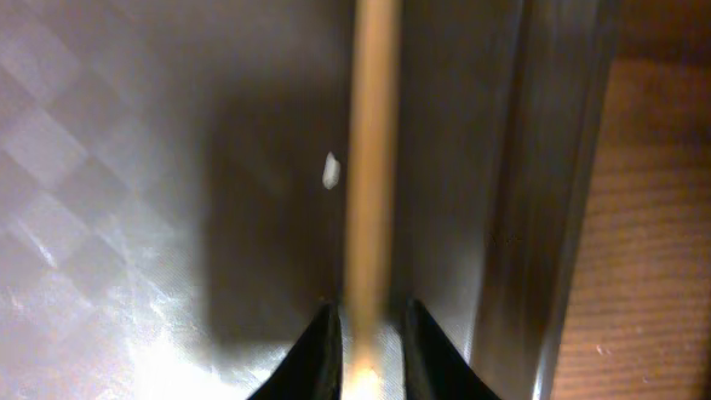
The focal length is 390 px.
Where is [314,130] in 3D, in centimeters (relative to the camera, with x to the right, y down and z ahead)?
(-0.9, -1.6, 8.8)

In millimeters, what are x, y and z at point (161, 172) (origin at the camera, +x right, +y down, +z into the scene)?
(-42, -6, 87)

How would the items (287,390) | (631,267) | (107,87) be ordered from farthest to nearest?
(631,267) > (107,87) > (287,390)

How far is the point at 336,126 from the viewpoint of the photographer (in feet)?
0.29

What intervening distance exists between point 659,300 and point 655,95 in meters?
0.06

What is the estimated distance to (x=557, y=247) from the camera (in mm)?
97

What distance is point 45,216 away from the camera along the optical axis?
0.282 feet

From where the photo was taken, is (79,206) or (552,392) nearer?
(79,206)

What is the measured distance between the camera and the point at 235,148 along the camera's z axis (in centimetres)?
8.7

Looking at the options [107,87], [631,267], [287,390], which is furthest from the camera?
[631,267]

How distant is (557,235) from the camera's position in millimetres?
96

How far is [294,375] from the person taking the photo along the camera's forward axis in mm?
62

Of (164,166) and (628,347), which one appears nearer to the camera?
(164,166)

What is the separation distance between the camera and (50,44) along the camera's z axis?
8.0 centimetres

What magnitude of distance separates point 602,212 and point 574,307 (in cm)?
2.7

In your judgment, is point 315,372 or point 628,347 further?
point 628,347

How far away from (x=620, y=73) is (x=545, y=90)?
0.080 feet

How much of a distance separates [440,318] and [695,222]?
0.258ft

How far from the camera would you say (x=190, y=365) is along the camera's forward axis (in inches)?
3.75

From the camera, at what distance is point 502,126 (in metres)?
0.09

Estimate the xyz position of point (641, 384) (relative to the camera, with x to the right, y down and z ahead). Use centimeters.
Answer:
(8.6, 5.6, 11.6)
